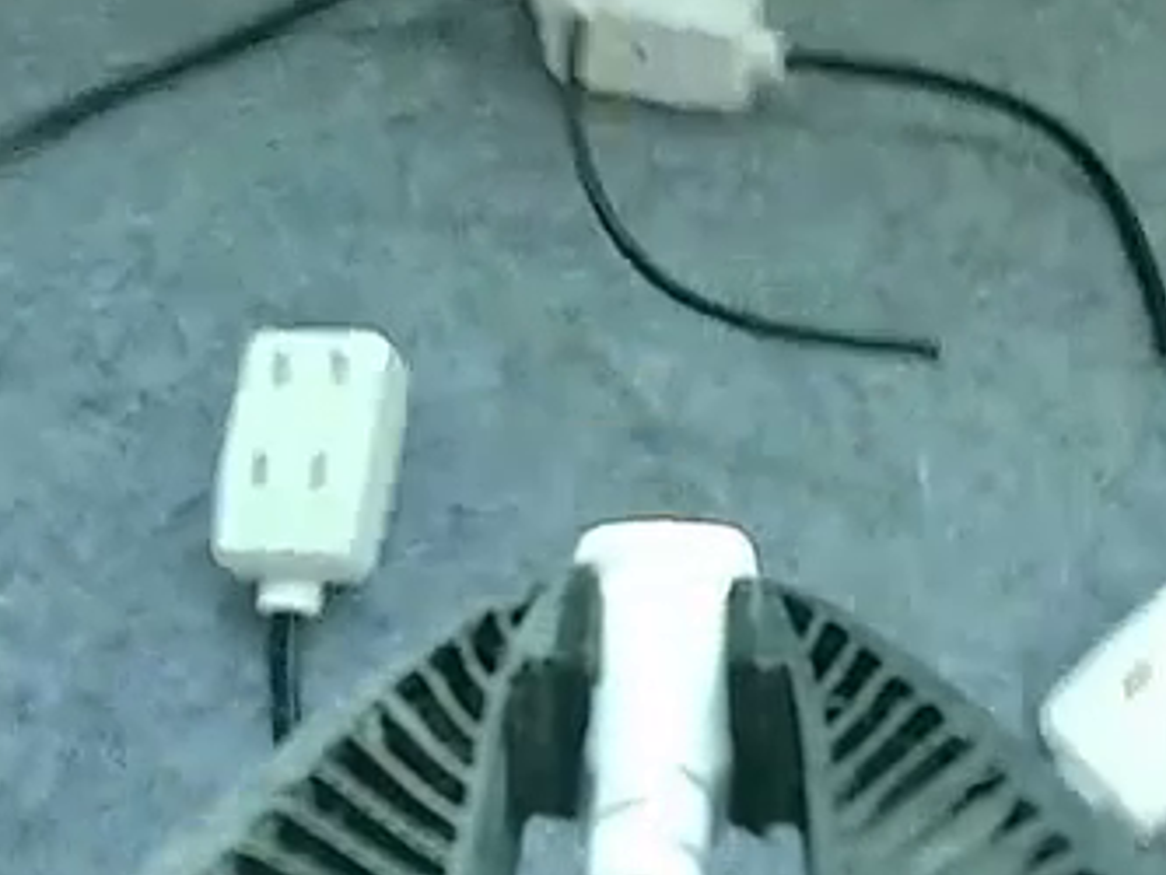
Does the width of the white outlet socket exceed 80 millimetres? True or false?
false

Do you think the white two-prong plug or the white outlet socket is closer to the camera?
That's the white two-prong plug.

How far does the white outlet socket extend at its longest?
It measures roughly 56 millimetres.

What is the direct line distance between the white two-prong plug seen at (660,740) and the white outlet socket seen at (313,453)?
I get 211 millimetres.

